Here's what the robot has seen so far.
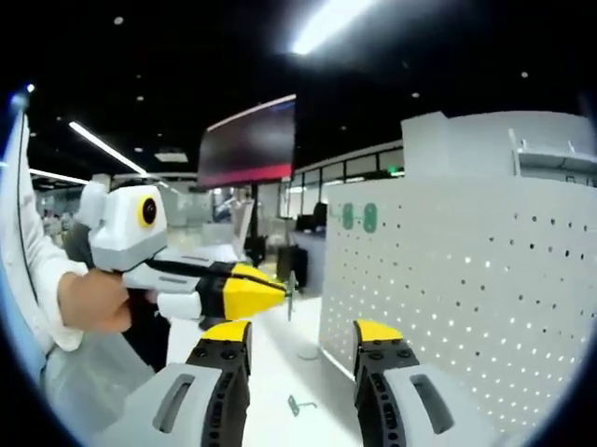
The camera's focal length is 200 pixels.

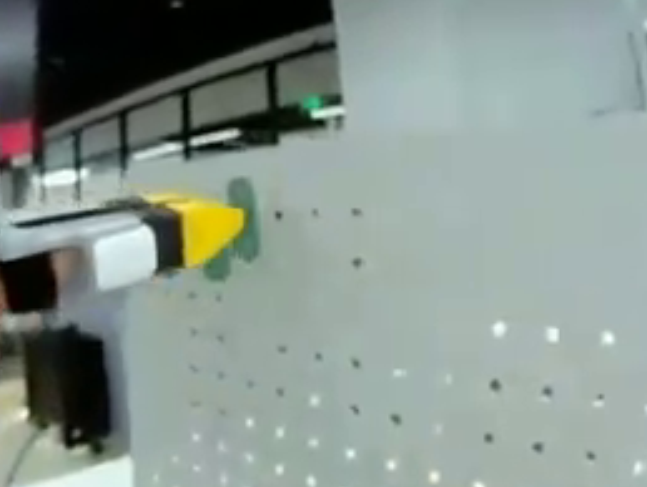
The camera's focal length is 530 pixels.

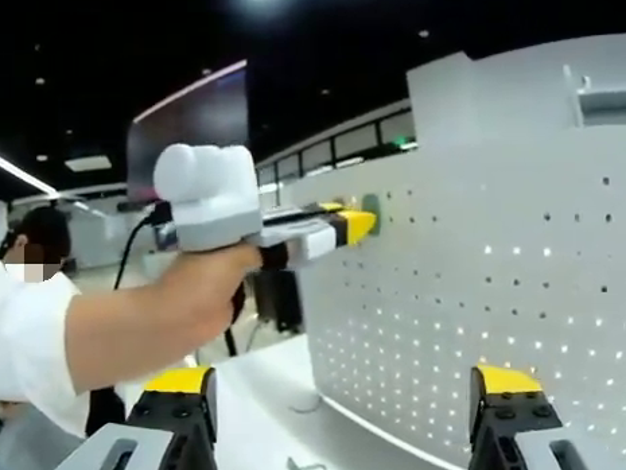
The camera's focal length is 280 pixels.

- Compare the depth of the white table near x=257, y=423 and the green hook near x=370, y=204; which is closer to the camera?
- The green hook
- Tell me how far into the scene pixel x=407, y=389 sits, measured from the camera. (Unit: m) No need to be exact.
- 0.3 meters
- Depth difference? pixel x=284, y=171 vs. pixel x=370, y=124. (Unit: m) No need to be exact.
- 1.5 meters
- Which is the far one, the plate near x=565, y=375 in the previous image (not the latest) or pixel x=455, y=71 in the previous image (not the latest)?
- Pixel x=455, y=71 in the previous image (not the latest)
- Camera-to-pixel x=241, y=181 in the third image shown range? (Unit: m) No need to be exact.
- 0.2 meters
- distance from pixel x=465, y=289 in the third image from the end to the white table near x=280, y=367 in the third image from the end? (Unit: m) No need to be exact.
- 0.4 meters
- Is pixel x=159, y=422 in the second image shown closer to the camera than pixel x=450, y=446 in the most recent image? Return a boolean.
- False
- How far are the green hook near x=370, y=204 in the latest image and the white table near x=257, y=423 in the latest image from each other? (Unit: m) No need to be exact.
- 0.4 meters
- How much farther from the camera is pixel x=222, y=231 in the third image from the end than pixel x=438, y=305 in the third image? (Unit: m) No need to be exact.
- 3.7 meters
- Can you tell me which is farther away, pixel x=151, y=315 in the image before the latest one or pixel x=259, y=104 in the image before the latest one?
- Pixel x=259, y=104 in the image before the latest one
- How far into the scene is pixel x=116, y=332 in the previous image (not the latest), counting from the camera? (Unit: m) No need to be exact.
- 2.4 meters
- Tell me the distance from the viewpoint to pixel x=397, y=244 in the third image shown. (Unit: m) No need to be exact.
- 0.3 meters
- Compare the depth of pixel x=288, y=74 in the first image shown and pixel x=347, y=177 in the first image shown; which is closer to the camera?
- Pixel x=288, y=74 in the first image shown
